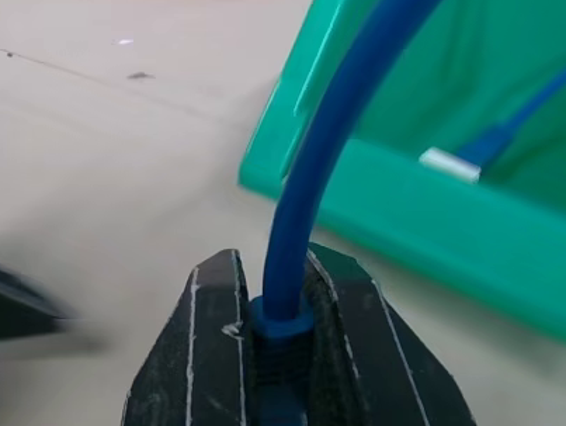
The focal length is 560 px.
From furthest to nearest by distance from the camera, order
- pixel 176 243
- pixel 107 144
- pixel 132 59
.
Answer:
pixel 132 59
pixel 107 144
pixel 176 243

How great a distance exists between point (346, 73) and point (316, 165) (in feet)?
0.04

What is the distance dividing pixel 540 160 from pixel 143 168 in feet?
0.52

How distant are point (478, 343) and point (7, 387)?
0.12 metres

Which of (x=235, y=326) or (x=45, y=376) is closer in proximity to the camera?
(x=235, y=326)

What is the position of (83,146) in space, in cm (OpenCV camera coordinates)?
(-8.3, -2.7, 22.2)

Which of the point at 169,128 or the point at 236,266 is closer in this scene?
the point at 236,266

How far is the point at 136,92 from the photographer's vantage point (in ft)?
0.86

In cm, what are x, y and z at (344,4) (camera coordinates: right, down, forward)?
(1.8, -6.2, 16.7)

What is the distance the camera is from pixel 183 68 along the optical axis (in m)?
0.29

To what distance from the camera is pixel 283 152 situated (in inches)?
6.35

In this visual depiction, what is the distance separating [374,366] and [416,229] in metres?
0.10

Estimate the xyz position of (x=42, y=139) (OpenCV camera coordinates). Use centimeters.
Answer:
(-10.2, -3.1, 22.5)

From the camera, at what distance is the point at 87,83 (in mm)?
269

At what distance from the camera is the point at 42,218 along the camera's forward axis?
184mm

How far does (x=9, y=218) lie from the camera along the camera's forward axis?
18.2cm

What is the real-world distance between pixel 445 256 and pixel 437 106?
10.8 centimetres

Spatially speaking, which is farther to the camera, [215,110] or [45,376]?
[215,110]

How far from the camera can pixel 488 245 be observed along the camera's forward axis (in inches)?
5.96

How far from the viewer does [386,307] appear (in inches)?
2.96

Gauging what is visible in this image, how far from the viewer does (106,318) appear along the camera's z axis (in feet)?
0.50

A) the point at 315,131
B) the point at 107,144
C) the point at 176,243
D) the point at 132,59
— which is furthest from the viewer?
the point at 132,59

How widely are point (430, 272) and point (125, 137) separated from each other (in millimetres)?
139
